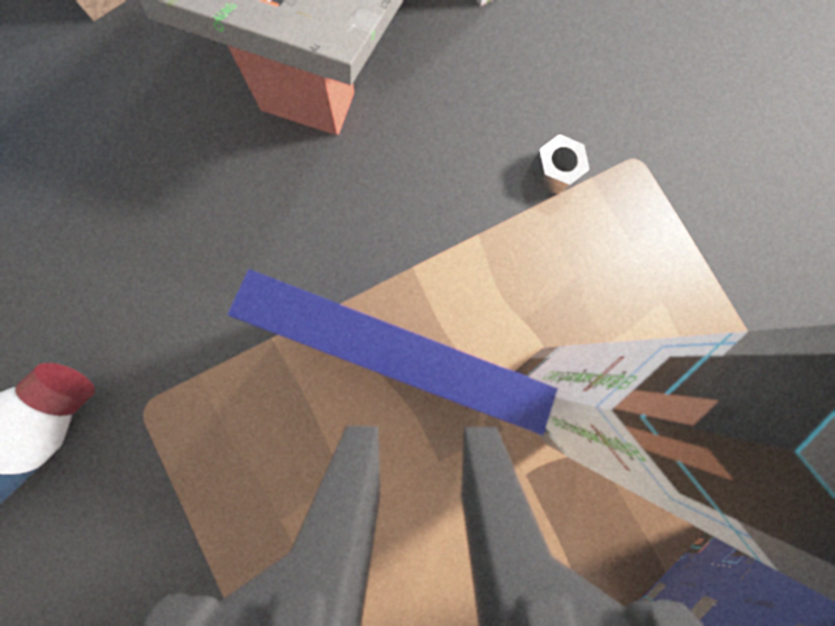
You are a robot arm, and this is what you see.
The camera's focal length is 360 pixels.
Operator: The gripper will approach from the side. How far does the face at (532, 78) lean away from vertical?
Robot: 90°
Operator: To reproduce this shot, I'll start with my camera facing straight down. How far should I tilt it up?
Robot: 9°
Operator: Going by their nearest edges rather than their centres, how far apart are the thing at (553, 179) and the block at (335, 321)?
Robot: 14.5 cm
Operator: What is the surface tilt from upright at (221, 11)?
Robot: 71°
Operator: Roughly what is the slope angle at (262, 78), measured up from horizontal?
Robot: 90°
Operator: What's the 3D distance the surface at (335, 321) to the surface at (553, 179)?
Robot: 19.4 cm
